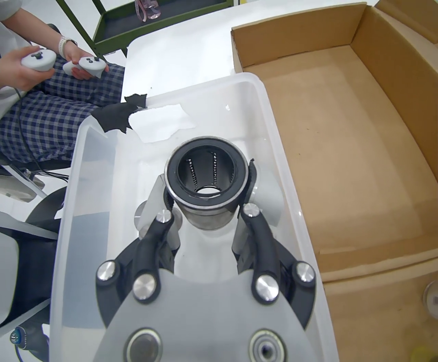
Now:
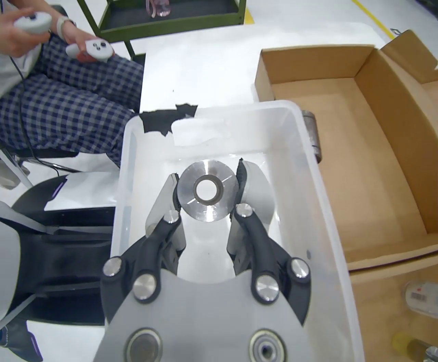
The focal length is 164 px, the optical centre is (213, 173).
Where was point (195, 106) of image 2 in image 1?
[145, 95]
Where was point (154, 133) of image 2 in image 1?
[115, 132]
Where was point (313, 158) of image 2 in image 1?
[278, 137]
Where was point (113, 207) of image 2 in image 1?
hidden
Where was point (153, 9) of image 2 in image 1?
[143, 14]
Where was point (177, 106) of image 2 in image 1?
[126, 98]
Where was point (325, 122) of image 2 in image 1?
[316, 99]
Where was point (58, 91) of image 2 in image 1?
[53, 104]
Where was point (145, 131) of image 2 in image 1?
[105, 131]
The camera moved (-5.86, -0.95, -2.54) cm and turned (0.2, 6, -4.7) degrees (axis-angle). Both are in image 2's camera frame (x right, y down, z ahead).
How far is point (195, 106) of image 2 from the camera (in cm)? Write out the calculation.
In image 1: (145, 95)
Lens distortion: small
Without the rotation = (145, 95) rotated by (-0.2, -6, 4.7) degrees = (131, 86)
Disparity in x = 131 − 195 = -64 px
Pixels from centre = 131 − 213 = -82 px
Depth = (focal length × move right − pixels from centre × move ahead) ÷ disparity = (164 × (-5.86) − (-82) × (-2.54)) ÷ (-64) = (-961.04 − 208.28) ÷ (-64) = -1169.32 ÷ (-64) = 18.3 cm
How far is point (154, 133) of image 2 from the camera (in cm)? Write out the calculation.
In image 1: (115, 132)
Lens distortion: small
Without the rotation = (115, 132) rotated by (-0.2, -6, 4.7) degrees = (94, 121)
Disparity in x = 94 − 154 = -60 px
Pixels from centre = 94 − 213 = -119 px
Depth = (focal length × move right − pixels from centre × move ahead) ÷ disparity = (164 × (-5.86) − (-119) × (-2.54)) ÷ (-60) = (-961.04 − 302.26) ÷ (-60) = -1263.3 ÷ (-60) = 21.1 cm
